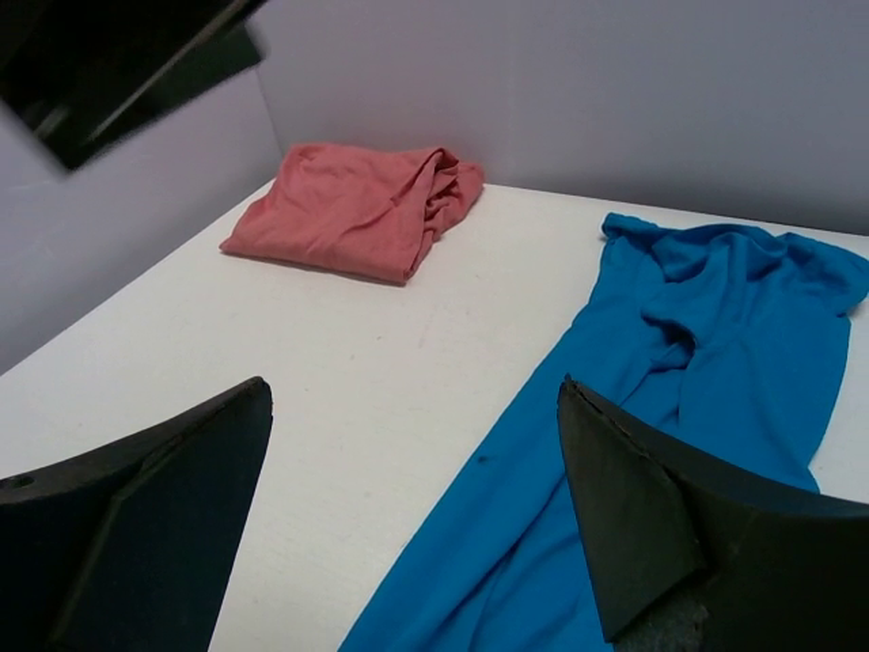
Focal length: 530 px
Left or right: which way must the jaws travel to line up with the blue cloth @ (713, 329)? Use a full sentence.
Aligning the TCP with the blue cloth @ (713, 329) requires a shift to the right.
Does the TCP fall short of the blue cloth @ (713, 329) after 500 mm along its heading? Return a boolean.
false
